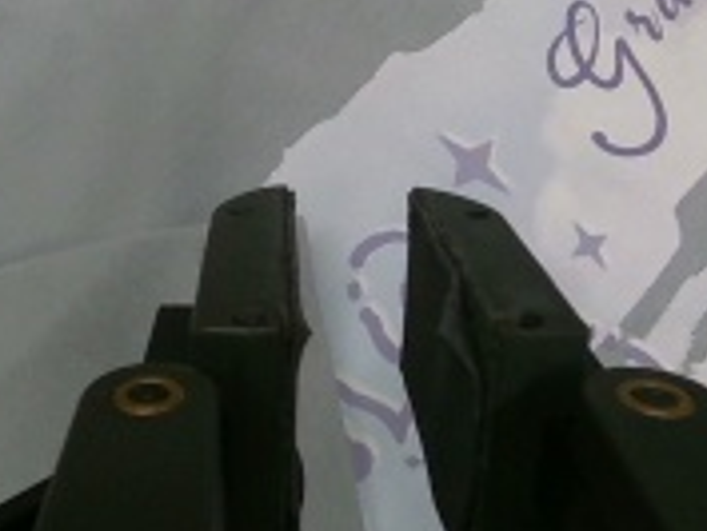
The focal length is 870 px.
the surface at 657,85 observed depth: 17.2 centimeters
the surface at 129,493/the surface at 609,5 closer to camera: The surface at 129,493
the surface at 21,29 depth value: 16.1 centimeters
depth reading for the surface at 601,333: 15.9 centimeters
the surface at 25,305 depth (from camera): 14.9 centimeters
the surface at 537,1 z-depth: 17.4 centimeters
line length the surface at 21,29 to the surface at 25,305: 5.5 centimeters
